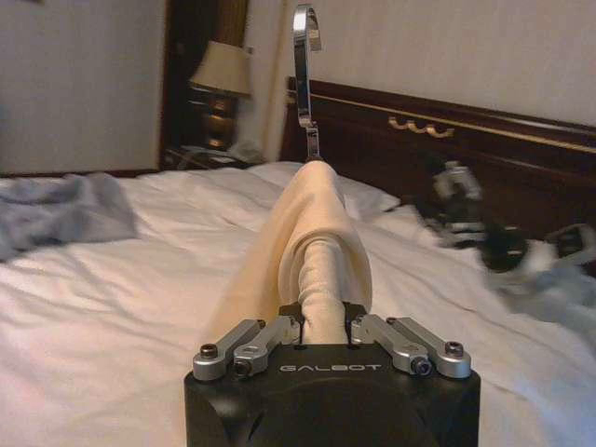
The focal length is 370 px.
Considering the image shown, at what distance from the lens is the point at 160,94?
3563 mm

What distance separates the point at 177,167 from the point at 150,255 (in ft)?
5.418

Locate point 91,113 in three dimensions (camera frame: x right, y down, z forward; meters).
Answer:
(-1.852, -1.029, 3.235)

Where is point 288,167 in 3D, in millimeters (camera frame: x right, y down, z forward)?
(-71, -375, 2239)

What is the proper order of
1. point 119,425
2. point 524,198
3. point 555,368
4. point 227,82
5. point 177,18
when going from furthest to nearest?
point 177,18 > point 227,82 > point 524,198 > point 555,368 > point 119,425

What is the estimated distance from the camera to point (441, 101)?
1873 mm

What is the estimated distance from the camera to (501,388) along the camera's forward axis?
0.756m

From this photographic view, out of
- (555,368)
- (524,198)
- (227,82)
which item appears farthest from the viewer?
(227,82)

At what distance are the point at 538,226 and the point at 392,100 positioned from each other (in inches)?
38.03

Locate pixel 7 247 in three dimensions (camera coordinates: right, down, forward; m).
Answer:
(-0.702, 0.045, 0.873)

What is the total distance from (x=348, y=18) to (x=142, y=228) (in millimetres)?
1758

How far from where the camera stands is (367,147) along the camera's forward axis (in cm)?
215.2

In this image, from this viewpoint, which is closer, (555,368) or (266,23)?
(555,368)

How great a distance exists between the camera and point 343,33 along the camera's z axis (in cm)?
219.1

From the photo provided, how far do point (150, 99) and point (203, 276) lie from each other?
316.9 cm

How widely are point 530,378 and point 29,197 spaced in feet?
4.475

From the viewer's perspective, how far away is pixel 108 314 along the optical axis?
0.752 meters

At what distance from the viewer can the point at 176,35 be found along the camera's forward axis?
11.144 feet

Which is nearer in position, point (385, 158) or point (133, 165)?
point (385, 158)

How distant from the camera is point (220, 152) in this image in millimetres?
2654

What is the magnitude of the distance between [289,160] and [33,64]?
2161 mm

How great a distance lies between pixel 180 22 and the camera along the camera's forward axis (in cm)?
336.5

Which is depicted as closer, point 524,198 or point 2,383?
point 2,383
